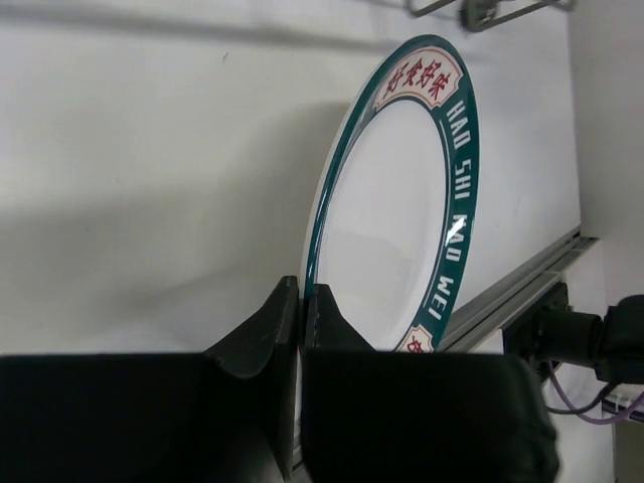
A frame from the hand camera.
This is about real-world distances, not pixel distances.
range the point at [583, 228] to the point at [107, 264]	0.747m
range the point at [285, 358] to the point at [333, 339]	0.011m
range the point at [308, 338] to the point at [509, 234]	0.423m
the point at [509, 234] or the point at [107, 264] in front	the point at [107, 264]
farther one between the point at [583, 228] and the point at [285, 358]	the point at [583, 228]
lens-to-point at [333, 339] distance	0.087m
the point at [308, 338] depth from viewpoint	0.090m
